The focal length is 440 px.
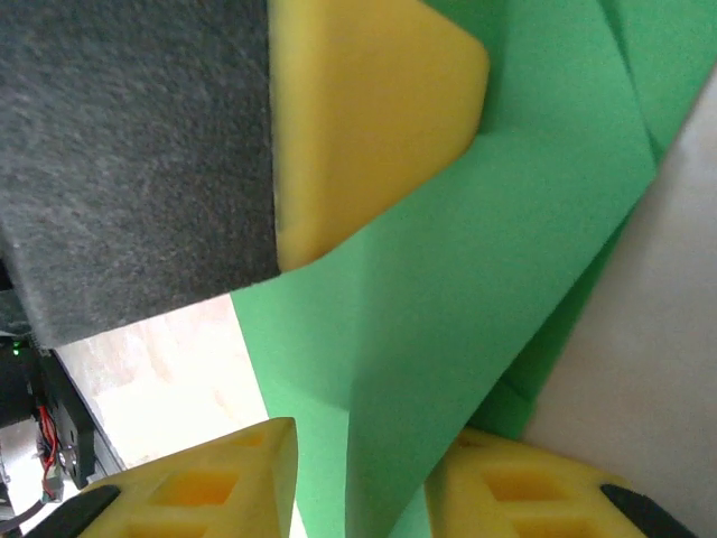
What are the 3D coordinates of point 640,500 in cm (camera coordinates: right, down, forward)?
(3.9, 3.1, 6.0)

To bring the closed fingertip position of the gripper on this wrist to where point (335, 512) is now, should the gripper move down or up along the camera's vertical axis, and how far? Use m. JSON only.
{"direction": "down", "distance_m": 0.031}

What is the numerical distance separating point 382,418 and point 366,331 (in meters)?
0.019

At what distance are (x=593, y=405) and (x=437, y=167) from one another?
4.5 centimetres

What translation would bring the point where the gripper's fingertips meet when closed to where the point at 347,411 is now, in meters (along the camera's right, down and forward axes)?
(-0.003, -0.002, 0.012)

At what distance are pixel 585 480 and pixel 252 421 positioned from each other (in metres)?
0.106

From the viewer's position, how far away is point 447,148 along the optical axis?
6.4 centimetres

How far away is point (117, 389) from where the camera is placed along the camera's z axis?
0.778 feet

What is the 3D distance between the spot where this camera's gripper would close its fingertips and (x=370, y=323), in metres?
0.025

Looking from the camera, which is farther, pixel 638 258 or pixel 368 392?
pixel 368 392

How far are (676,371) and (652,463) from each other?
0.015 metres

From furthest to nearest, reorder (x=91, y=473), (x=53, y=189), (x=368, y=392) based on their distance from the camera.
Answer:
(x=91, y=473) → (x=368, y=392) → (x=53, y=189)

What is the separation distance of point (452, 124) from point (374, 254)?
0.123 feet

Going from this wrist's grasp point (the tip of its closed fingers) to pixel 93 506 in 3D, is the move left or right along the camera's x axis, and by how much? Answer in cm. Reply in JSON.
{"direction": "left", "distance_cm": 3.7}

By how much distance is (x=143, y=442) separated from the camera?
0.731 feet

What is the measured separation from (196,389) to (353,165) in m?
0.144

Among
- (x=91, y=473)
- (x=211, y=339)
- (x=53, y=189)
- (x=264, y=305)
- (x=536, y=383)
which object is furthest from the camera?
(x=91, y=473)

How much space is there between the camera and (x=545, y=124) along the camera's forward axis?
0.067 meters

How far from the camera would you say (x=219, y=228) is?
0.050 meters

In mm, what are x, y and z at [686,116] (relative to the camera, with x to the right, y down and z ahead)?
(42, -20, 56)

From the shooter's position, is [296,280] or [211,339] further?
[211,339]

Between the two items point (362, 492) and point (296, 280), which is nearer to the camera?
point (362, 492)

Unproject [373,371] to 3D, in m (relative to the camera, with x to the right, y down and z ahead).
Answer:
(0.003, 0.022, 0.098)

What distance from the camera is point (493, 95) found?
0.072 m

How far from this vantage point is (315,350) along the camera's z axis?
0.114 meters

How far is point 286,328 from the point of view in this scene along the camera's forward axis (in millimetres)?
121

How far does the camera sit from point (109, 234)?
4.8cm
